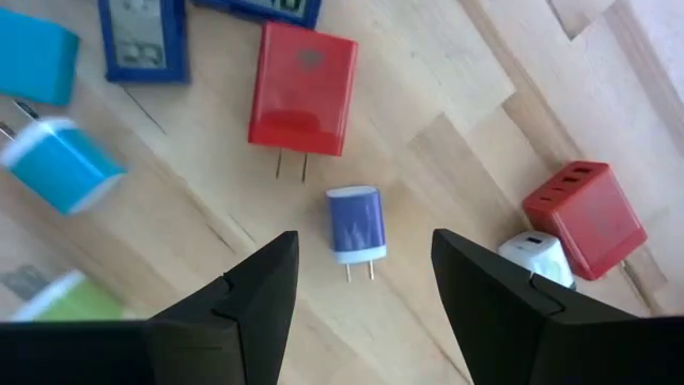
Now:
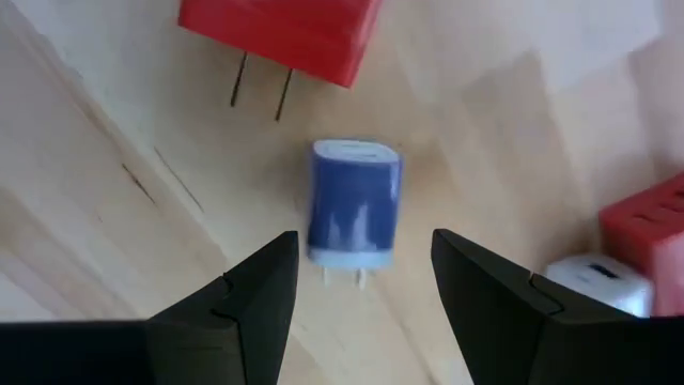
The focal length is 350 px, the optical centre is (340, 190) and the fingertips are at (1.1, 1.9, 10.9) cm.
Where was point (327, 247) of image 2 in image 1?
[345, 250]
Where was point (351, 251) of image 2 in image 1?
[358, 250]
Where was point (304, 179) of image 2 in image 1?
[324, 214]
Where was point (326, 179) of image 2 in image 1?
[337, 208]
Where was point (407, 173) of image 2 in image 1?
[386, 201]
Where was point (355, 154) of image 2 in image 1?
[351, 192]
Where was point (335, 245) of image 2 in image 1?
[349, 248]
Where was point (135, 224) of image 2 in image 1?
[218, 265]
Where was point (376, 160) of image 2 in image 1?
[363, 193]
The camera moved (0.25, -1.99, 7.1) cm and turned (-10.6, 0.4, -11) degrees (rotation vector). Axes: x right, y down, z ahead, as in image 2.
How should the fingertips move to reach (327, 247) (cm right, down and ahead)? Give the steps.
In image 1: (345, 250)
Lens distortion: small
Without the rotation = (345, 250) rotated by (10.6, -0.4, 11) degrees = (337, 185)
Disparity in y = 185 − 247 = -62 px
Pixels from centre = 185 − 190 = -5 px
Depth = (focal length × move down − pixels from centre × move ahead) / disparity = (350 × (-1.99) − (-5) × 7.1) / (-62) = (-696.5 − (-35.5)) / (-62) = -661 / (-62) = 10.7 cm
Right of the camera = (x − centre x) × depth / focal length = (327 − 340) × 10.7 / 350 = -0.4 cm
Down from the camera = (y − centre y) × depth / focal length = (247 − 190) × 10.7 / 350 = 1.7 cm
From the fingertips = (right, down, depth) − fingertips = (-0.4, 1.7, 10.7) − (1.1, 1.9, 10.9) = (-1.5, -0.2, -0.2) cm
Would closing now pinch that exact spot? yes
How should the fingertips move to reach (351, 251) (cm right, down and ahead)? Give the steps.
In image 1: (358, 250)
Lens distortion: small
Without the rotation = (358, 250) rotated by (10.6, -0.4, 11) degrees = (350, 187)
Disparity in y = 187 − 251 = -64 px
Pixels from centre = 187 − 190 = -3 px
Depth = (focal length × move down − pixels from centre × move ahead) / disparity = (350 × (-1.99) − (-3) × 7.1) / (-64) = (-696.5 − (-21.3)) / (-64) = -675.2 / (-64) = 10.6 cm
Right of the camera = (x − centre x) × depth / focal length = (351 − 340) × 10.6 / 350 = 0.3 cm
Down from the camera = (y − centre y) × depth / focal length = (251 − 190) × 10.6 / 350 = 1.8 cm
From the fingertips = (right, down, depth) − fingertips = (0.3, 1.8, 10.6) − (1.1, 1.9, 10.9) = (-0.8, -0.1, -0.3) cm
Would closing now pinch that exact spot? yes
